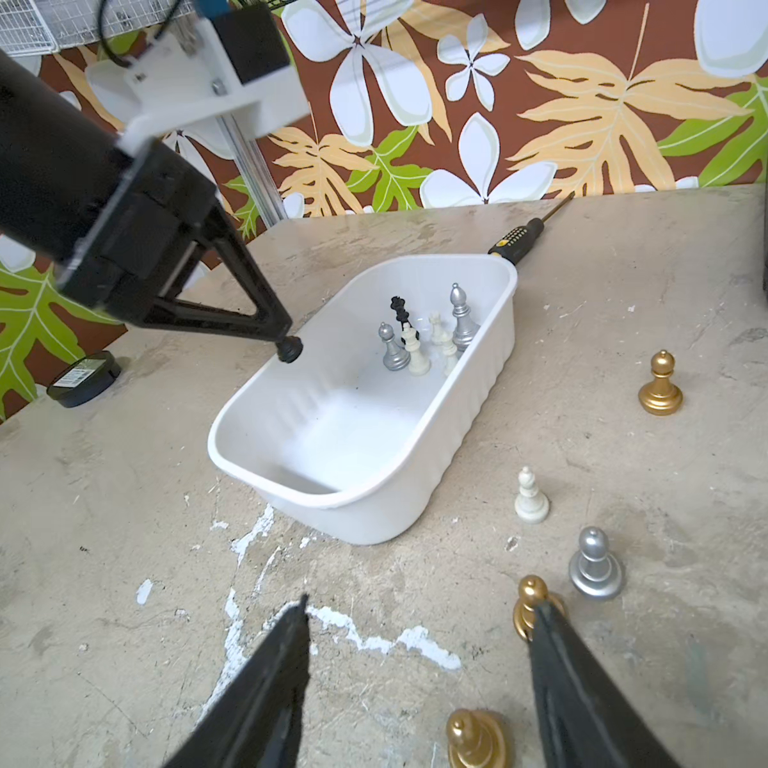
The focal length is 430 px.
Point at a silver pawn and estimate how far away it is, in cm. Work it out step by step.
Pixel: (596, 571)
Endpoints: (570, 577), (613, 554)
Size in pixels = sqrt((613 - 570)**2 + (577 - 554)**2) = 49 px
Physical size ~ 2.4 cm
Distance = focal length * physical size / size in pixels = 430 * 2.4 / 49 = 21.1 cm
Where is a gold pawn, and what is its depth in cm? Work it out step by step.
Pixel: (660, 395)
Endpoints: (651, 358), (665, 415)
Size in pixels = sqrt((665 - 651)**2 + (415 - 358)**2) = 59 px
Physical size ~ 3.7 cm
Distance = focal length * physical size / size in pixels = 430 * 3.7 / 59 = 27.0 cm
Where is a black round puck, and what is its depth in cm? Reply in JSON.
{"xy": [89, 377], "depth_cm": 53.6}
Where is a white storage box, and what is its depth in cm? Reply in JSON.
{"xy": [340, 436], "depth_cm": 35.2}
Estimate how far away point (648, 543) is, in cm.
22.8
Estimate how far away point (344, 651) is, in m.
0.23
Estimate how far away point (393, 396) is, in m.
0.37
